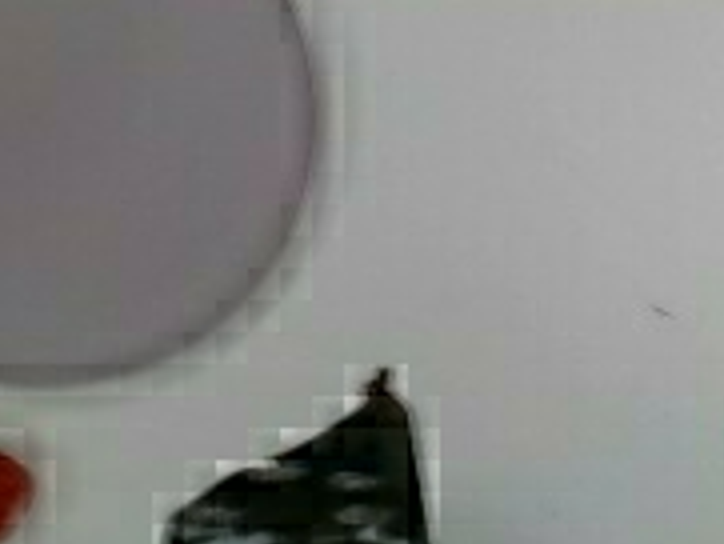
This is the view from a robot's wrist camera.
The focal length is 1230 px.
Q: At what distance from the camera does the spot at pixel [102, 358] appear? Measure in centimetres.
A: ~51.7 cm
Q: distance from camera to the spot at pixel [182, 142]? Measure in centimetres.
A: ~51.5 cm
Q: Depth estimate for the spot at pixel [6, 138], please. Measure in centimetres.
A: ~51.0 cm
